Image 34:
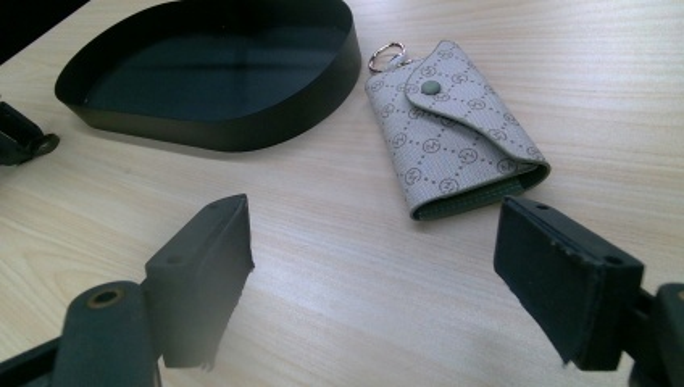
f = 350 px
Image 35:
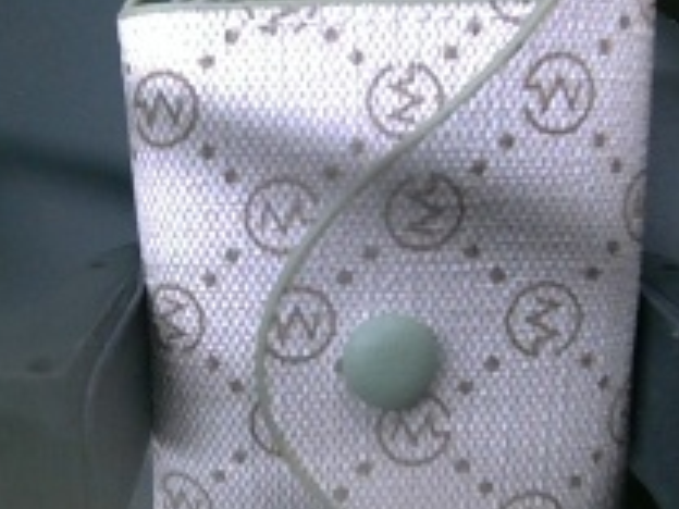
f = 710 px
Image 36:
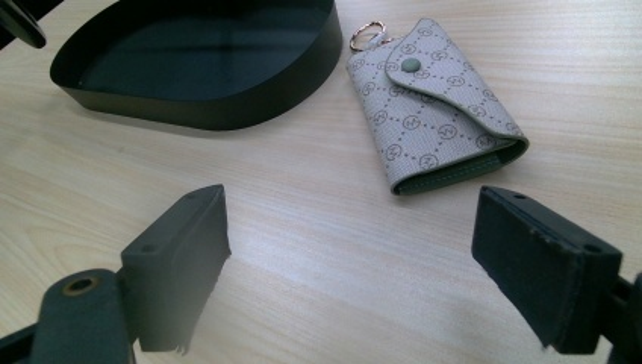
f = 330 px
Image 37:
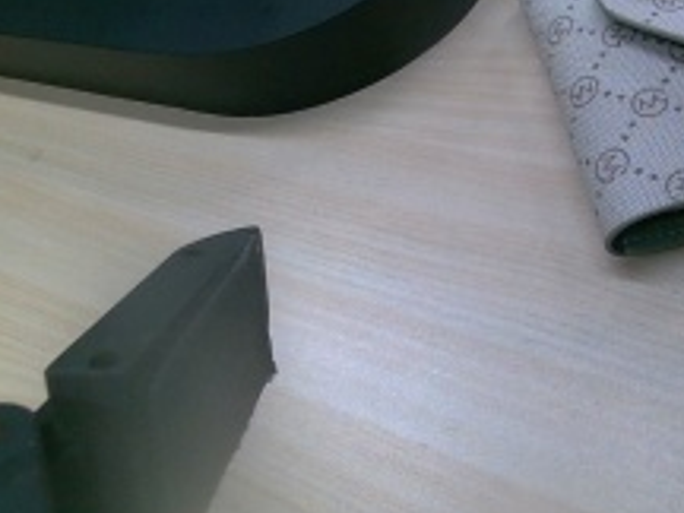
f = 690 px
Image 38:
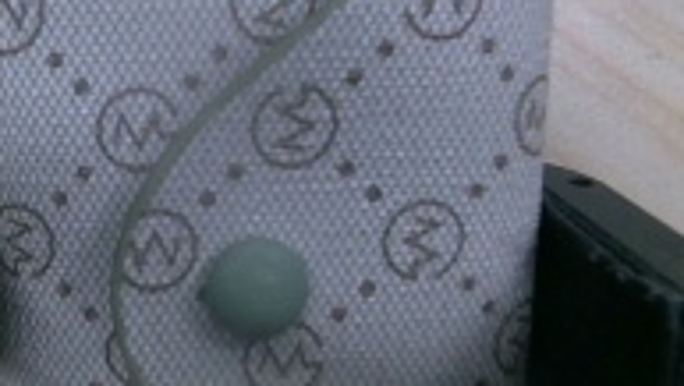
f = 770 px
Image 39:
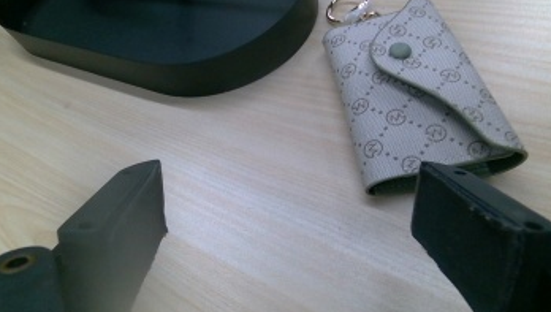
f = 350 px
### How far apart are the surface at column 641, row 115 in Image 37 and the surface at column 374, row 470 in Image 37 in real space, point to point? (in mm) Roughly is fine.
I get 103 millimeters.

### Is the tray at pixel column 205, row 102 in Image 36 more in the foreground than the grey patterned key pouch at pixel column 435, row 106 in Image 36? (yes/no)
no

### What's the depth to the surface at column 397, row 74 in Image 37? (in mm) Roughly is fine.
It's roughly 223 millimeters from the lens.

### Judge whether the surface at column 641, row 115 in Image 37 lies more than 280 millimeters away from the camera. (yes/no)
no

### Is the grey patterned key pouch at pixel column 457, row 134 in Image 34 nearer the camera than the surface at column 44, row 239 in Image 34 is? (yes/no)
yes

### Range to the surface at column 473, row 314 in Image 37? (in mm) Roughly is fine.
It's about 168 millimeters away.

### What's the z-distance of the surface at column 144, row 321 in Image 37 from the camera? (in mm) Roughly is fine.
Around 77 millimeters.

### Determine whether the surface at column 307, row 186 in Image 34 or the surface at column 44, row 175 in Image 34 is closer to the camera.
That would be the surface at column 307, row 186 in Image 34.

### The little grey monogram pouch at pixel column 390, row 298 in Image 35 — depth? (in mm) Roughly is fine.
About 78 millimeters.

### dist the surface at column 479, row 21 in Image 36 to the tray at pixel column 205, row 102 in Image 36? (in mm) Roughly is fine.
I get 194 millimeters.

